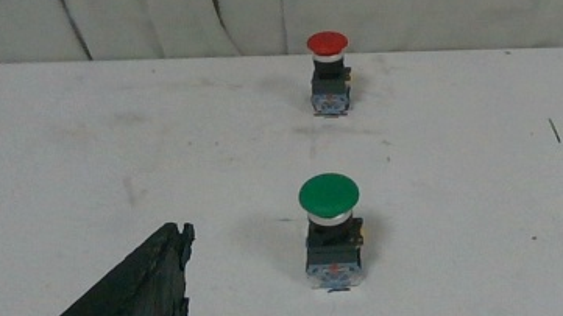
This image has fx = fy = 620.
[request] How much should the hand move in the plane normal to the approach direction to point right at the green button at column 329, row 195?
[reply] left by 3.0 centimetres, down by 18.4 centimetres
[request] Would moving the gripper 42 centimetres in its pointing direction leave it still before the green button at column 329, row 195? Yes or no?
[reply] no
